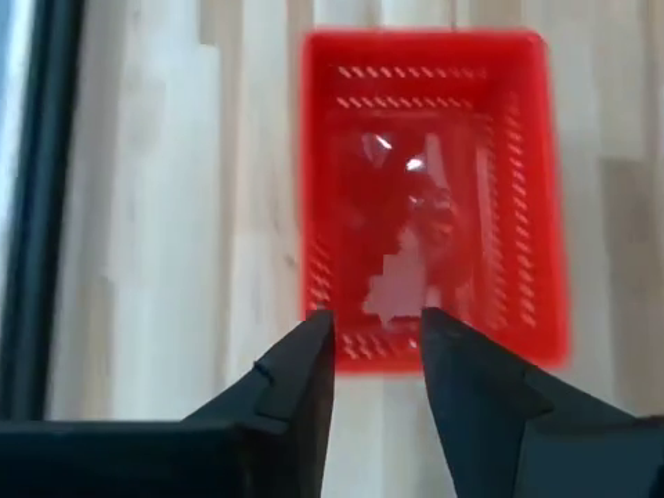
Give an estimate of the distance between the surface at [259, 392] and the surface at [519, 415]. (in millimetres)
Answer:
36mm
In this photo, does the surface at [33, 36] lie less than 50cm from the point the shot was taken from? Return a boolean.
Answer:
true
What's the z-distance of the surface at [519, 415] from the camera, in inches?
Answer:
2.3in
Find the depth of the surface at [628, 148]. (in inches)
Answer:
10.8in
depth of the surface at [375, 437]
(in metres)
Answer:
0.249m
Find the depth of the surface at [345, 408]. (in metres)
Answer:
0.251m
